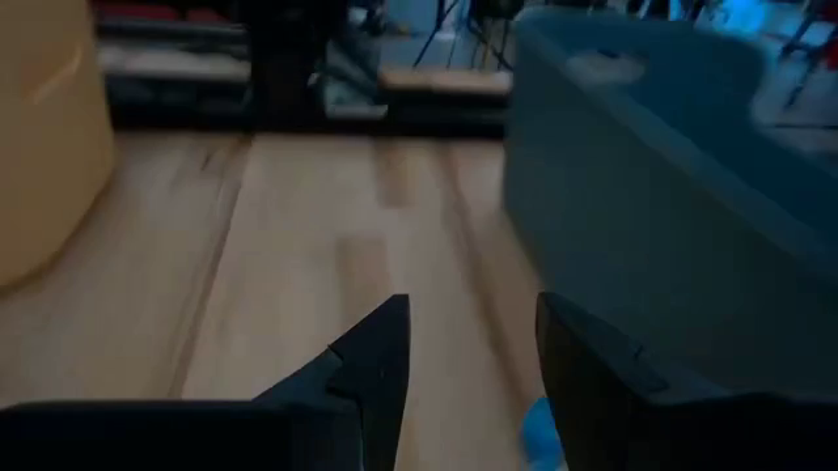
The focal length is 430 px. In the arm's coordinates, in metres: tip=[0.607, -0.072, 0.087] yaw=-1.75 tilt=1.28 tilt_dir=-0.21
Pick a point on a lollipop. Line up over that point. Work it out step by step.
Lollipop: pixel (540, 429)
Going straight down, the gripper lands at: (426, 468)
Offset right in the image ~ 0.044 m
Offset up in the image ~ 0.011 m
Image right, in the arm's axes = (cos(yaw), sin(yaw)) = (cos(-1.75), sin(-1.75)) = (-0.178, -0.984)
Image up, in the arm's axes = (-sin(yaw), cos(yaw)) = (0.984, -0.178)
Move = offset right * image right + offset up * image up = 0.044 * (-0.178, -0.984) + 0.011 * (0.984, -0.178) = (0.003, -0.045) m
Target = tip + move = (0.607, -0.072) + (0.003, -0.045) = (0.610, -0.117) m
Length of the move = sqrt(0.003**2 + (-0.045)**2) = 0.045 m
Lined up to begin with (within 0.02 m)? 0.045 >= 0.02, so no
